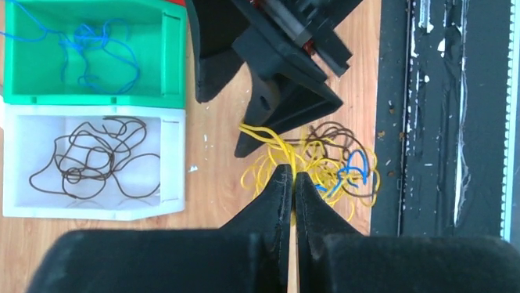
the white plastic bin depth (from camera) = 39 centimetres
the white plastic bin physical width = 12 centimetres
